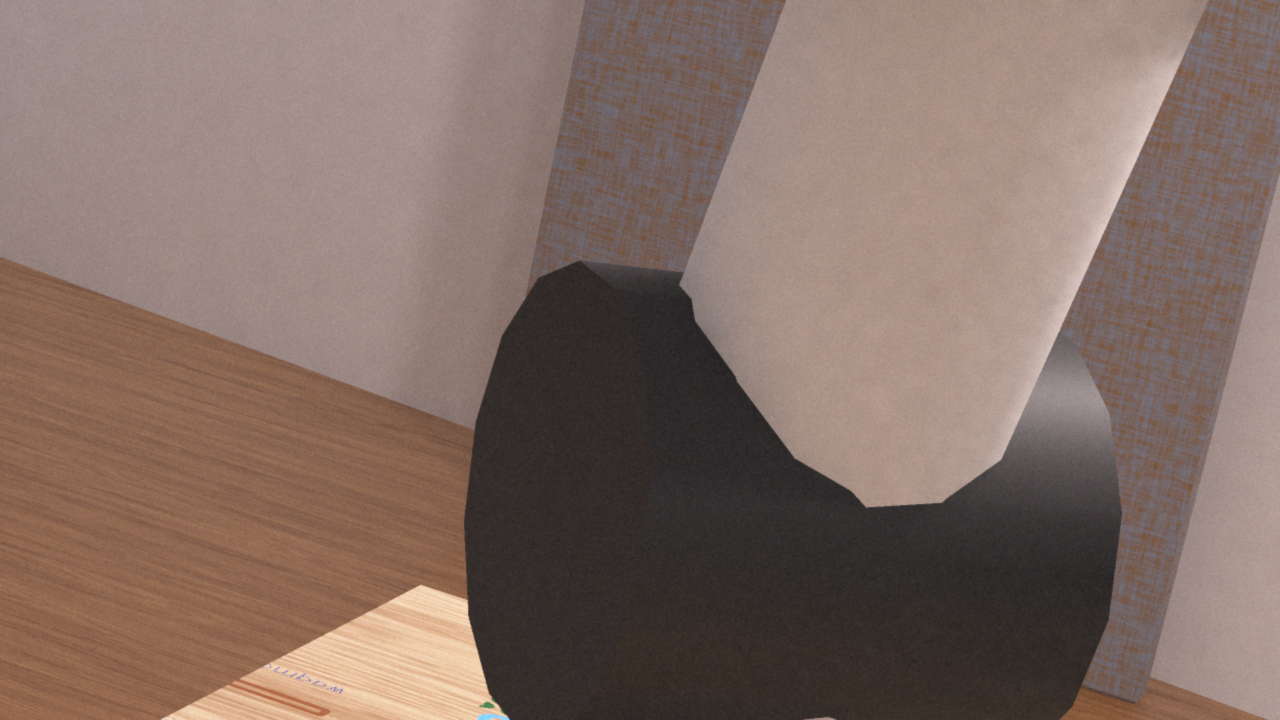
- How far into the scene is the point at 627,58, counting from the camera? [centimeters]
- 397 cm
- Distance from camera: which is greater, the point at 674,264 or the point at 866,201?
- The point at 674,264
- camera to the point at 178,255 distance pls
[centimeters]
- 468 cm
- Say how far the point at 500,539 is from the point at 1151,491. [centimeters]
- 320 cm
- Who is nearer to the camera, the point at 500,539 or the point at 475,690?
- The point at 500,539
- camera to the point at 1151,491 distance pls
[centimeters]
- 382 cm
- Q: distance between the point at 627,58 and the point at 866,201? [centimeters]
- 339 cm
